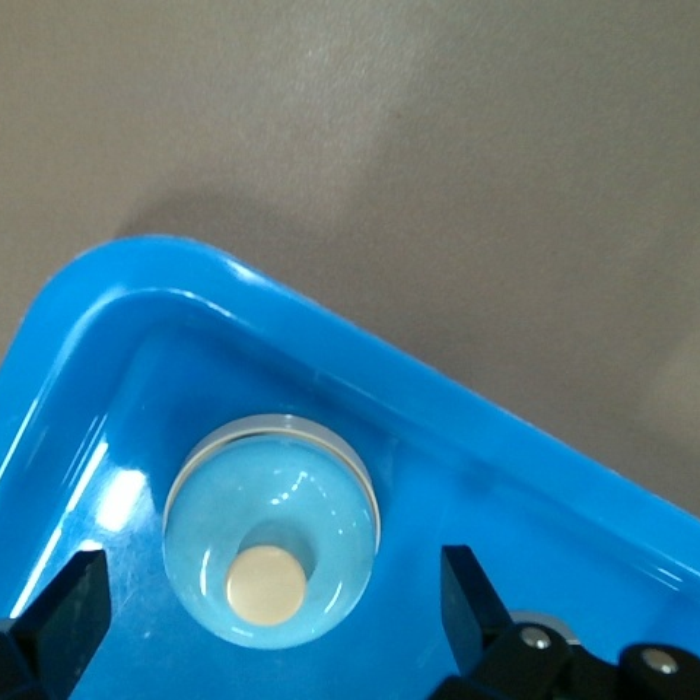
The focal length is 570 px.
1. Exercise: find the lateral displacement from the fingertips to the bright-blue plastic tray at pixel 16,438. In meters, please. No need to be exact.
left: 0.06 meters
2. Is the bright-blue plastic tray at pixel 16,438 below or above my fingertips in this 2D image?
above
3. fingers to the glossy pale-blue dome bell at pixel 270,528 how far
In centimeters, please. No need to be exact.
3 centimeters
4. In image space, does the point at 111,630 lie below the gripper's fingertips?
yes
